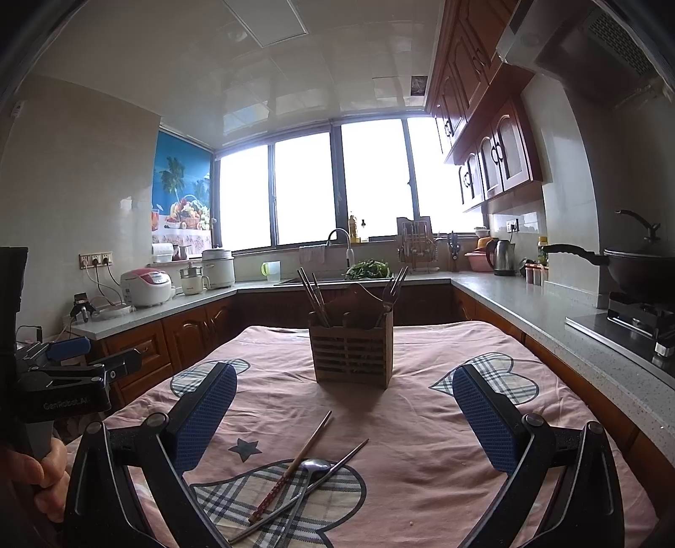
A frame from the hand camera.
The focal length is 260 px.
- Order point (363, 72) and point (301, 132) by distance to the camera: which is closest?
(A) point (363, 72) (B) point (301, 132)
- A
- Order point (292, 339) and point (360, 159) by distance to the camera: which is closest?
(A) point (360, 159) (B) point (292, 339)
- B
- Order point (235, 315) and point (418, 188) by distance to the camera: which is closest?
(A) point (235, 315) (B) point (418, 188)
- A
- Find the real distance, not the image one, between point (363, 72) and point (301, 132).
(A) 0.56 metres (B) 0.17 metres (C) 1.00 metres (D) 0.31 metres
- C
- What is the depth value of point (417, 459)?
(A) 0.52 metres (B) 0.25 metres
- B
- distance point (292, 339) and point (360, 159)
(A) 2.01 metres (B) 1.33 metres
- A
